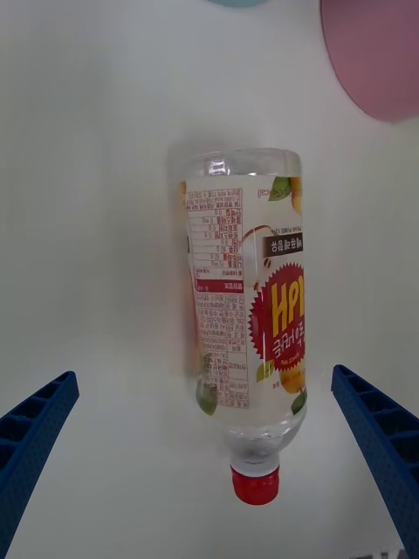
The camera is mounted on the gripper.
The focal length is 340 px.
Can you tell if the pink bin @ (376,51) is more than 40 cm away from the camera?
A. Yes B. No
B
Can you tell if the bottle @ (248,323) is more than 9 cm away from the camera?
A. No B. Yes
B
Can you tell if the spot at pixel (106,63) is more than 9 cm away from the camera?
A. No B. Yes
B
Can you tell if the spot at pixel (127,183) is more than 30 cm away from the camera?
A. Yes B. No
B
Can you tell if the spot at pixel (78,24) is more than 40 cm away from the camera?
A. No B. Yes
A
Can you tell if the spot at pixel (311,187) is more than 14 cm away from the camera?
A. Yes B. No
A
